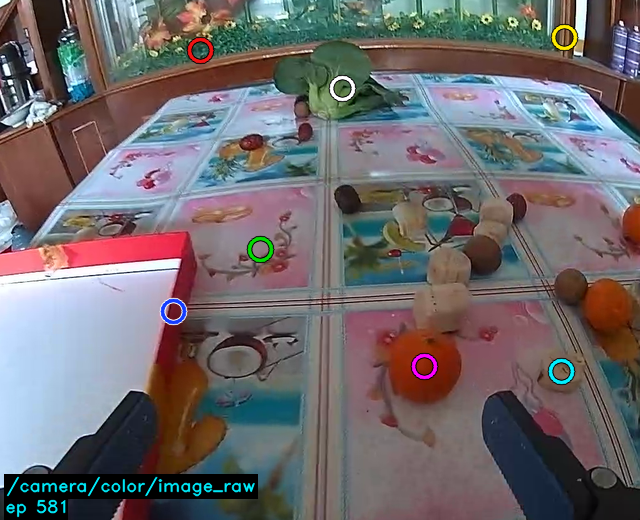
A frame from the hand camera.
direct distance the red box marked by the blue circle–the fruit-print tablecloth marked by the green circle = 4 inches
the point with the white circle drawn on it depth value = 18 inches
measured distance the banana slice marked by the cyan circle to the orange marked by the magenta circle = 3 inches
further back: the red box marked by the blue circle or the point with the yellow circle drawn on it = the point with the yellow circle drawn on it
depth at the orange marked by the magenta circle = 6 inches
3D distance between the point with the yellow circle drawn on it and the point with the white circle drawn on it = 51 inches
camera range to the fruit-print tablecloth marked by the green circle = 11 inches
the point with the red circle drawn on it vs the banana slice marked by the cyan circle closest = the banana slice marked by the cyan circle
